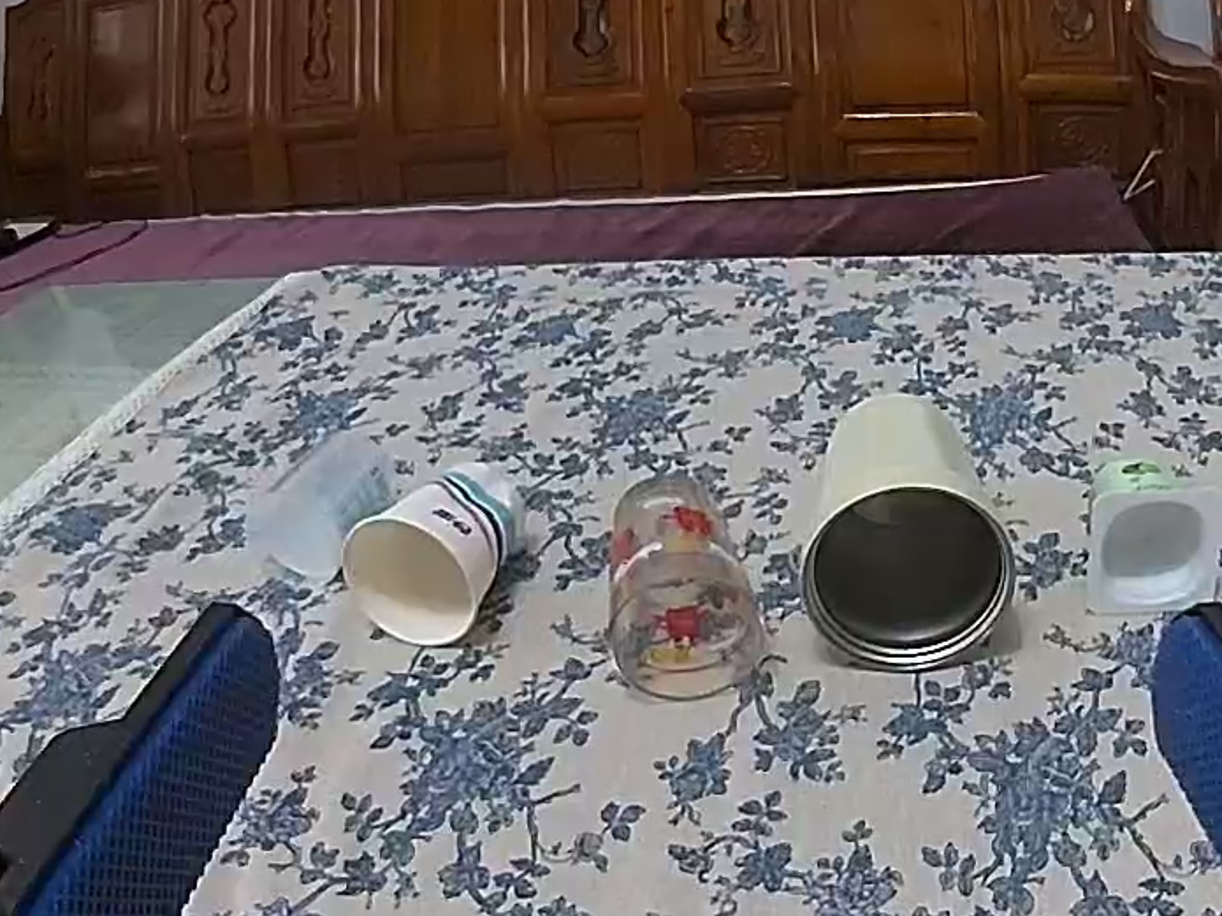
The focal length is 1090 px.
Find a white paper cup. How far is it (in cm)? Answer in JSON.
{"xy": [422, 563], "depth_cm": 47.9}
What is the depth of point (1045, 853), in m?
0.345
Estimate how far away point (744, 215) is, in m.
1.424
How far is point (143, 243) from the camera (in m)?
1.615
